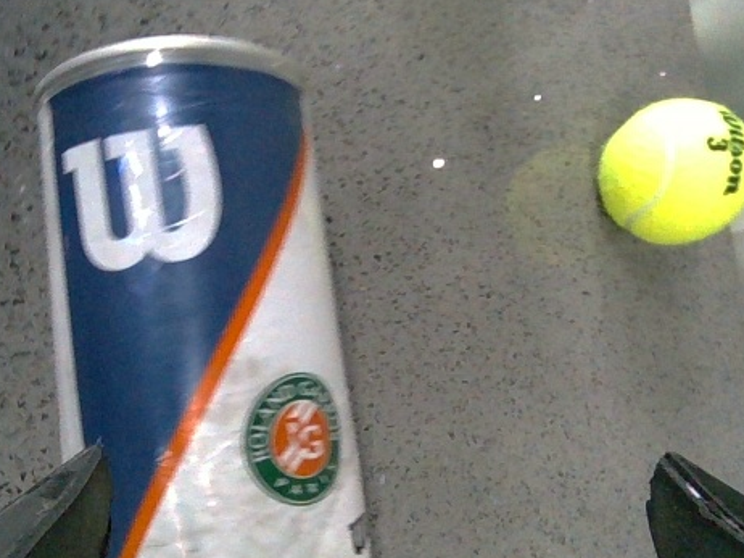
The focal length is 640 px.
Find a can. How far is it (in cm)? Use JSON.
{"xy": [197, 331], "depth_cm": 13.7}
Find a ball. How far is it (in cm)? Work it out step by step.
Position in the image: (680, 166)
Edges: (628, 120), (729, 222)
Span in pixels = sqrt((729 - 628)^2 + (222 - 120)^2) = 144 px
True span: about 6.6 cm
Distance from the camera = focal length * true span / span in pixels = 640 * 6.6 / 144 = 29.3 cm
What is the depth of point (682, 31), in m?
0.396
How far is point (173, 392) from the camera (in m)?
0.135
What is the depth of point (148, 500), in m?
0.134
